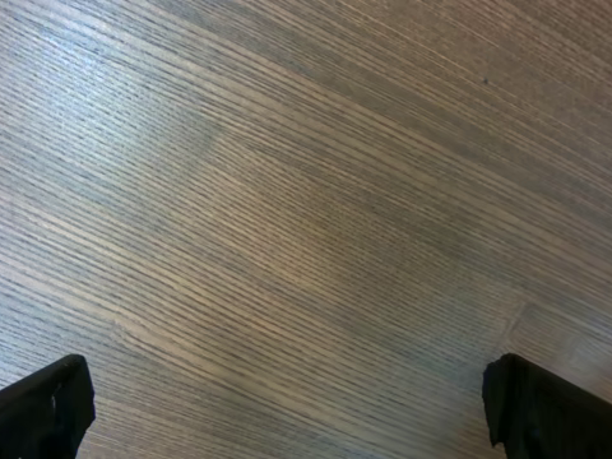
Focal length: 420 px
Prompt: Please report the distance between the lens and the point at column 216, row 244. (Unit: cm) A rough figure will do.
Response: About 17 cm.

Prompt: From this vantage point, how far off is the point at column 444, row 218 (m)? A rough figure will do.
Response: About 0.19 m.

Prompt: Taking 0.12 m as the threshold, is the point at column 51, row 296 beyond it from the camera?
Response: Yes.

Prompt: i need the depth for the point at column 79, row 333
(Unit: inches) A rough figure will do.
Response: About 7 in.

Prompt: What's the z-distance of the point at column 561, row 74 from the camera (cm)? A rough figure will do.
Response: About 19 cm.

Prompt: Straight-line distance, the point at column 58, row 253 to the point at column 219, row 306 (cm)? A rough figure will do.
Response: About 7 cm.

